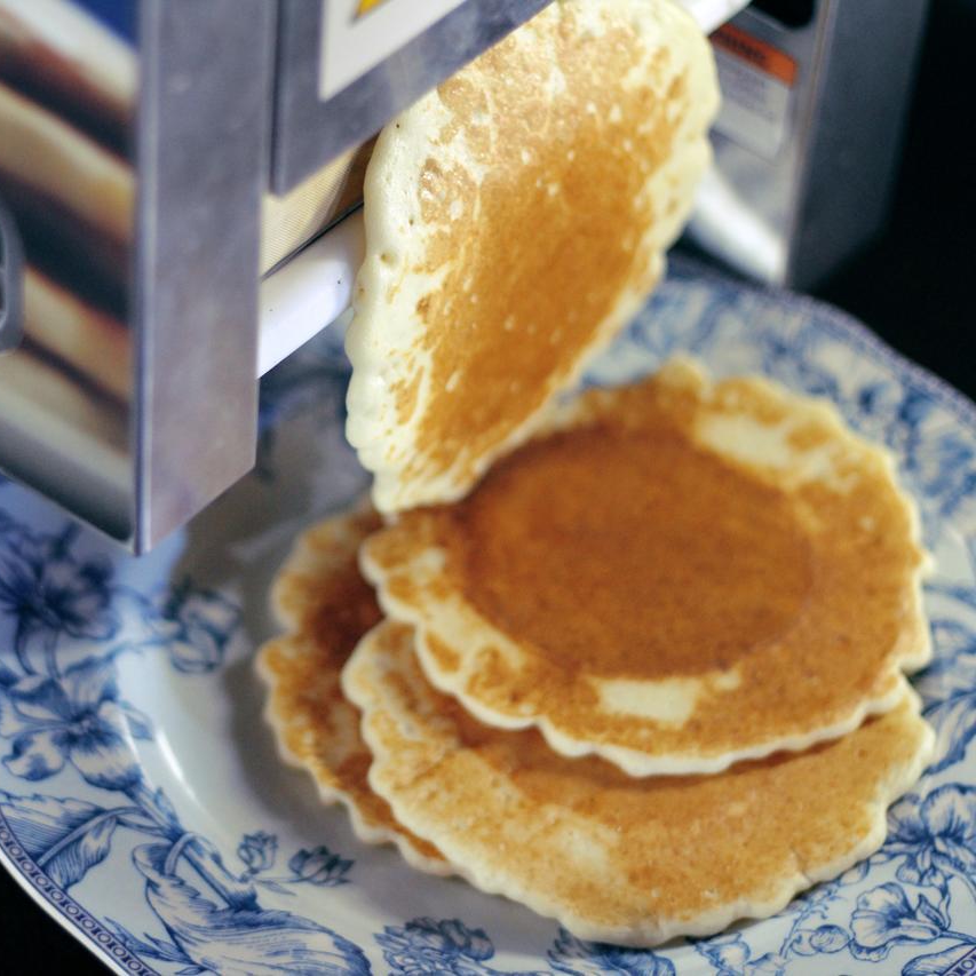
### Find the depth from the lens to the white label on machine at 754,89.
The depth is 66.7 cm.

